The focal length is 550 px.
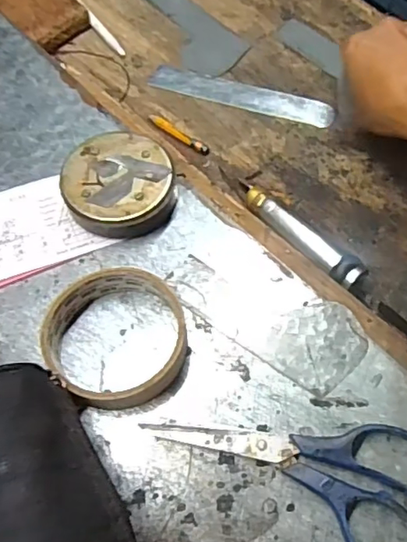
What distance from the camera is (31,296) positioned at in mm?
371

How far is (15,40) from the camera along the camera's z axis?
479 mm

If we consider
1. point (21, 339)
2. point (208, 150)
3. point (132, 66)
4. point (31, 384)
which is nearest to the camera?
point (31, 384)

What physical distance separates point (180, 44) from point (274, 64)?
8.7cm

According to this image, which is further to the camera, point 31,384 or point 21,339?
point 21,339

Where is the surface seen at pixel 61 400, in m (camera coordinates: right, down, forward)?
(-0.074, 0.070, 0.297)

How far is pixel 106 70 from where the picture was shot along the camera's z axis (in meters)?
0.50

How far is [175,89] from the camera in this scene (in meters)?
0.49

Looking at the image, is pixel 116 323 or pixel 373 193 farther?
pixel 373 193

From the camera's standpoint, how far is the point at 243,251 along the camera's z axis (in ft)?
1.24

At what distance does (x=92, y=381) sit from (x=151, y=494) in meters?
0.08

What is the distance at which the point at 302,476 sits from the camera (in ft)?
0.98

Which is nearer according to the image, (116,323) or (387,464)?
(387,464)

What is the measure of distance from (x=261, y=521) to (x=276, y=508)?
11 mm

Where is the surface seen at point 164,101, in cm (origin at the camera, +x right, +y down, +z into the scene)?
(-3.2, -14.2, 48.2)

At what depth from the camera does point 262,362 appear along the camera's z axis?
340 mm

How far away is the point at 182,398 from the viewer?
0.33m

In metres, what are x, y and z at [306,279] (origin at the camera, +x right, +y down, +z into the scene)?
(0.070, 0.007, 0.368)

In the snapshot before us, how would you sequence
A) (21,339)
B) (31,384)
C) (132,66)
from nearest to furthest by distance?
1. (31,384)
2. (21,339)
3. (132,66)

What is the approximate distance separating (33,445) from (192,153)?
0.878ft

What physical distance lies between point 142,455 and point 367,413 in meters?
0.14

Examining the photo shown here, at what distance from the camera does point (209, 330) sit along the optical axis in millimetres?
355

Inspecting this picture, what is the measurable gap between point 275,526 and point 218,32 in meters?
0.42
